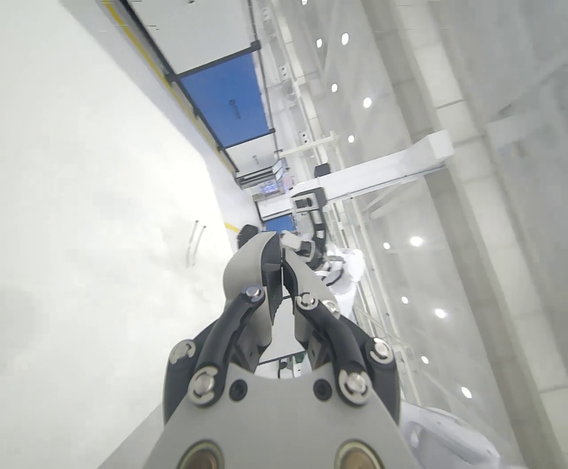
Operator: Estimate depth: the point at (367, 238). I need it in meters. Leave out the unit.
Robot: 3.86
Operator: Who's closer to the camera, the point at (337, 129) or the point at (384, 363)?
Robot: point at (384, 363)
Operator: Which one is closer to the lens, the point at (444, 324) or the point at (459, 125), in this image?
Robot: point at (459, 125)
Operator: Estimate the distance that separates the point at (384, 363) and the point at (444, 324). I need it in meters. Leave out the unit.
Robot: 4.53
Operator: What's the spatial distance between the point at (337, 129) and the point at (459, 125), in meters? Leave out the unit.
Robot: 1.94
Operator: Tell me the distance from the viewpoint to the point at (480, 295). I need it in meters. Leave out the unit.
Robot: 2.84
